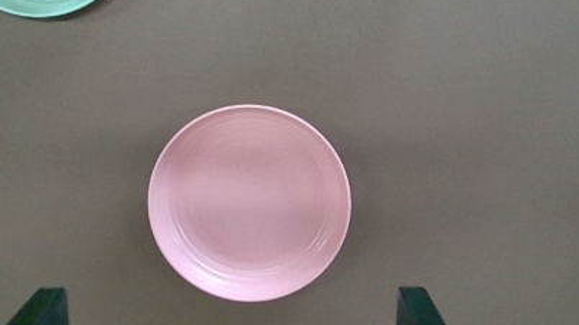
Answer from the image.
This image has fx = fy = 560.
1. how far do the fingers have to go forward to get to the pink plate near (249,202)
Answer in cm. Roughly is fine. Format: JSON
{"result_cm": 39}
